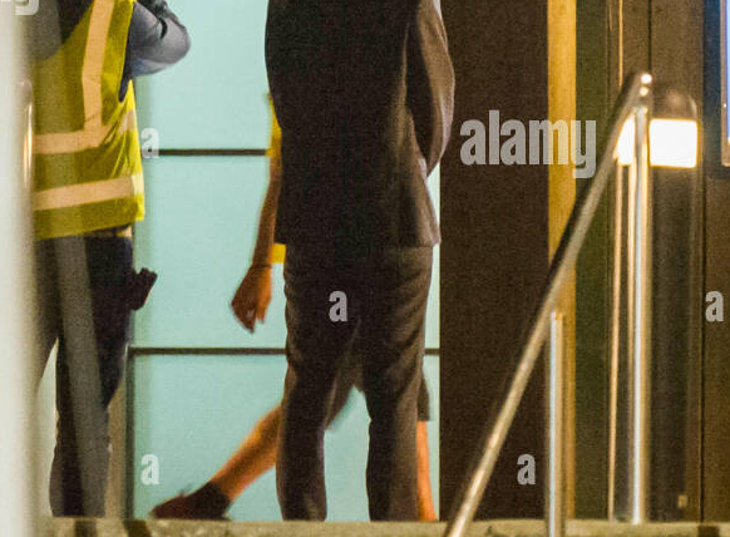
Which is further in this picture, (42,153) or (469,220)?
(469,220)

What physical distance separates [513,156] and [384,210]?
2.42 meters

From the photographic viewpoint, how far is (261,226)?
10.8 meters

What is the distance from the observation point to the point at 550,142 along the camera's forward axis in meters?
12.2

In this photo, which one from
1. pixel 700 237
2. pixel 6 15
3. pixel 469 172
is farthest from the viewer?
pixel 700 237

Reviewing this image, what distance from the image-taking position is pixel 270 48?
10.1 meters

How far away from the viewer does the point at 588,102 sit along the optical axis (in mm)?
15411

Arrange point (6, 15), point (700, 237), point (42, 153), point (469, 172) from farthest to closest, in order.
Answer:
point (700, 237) > point (469, 172) > point (42, 153) > point (6, 15)

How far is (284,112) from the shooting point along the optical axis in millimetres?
10104

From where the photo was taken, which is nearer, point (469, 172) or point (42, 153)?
point (42, 153)

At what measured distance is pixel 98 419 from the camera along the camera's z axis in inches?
310

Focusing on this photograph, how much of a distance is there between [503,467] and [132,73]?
2.42 metres

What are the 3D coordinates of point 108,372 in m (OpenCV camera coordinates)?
(-0.58, 0.24, 9.93)

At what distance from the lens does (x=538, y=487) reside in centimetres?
1213

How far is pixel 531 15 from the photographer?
1236 centimetres

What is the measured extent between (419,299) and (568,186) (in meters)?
2.66

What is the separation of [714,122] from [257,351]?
90.7 inches

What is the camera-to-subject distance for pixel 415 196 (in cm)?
995

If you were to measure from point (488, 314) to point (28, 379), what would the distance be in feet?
24.3

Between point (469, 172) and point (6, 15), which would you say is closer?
point (6, 15)

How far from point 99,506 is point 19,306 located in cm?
442

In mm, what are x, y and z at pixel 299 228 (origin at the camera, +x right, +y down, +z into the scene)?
(-150, -90, 9919)

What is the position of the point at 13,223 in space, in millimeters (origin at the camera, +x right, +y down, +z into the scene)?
(-396, -50, 4920)
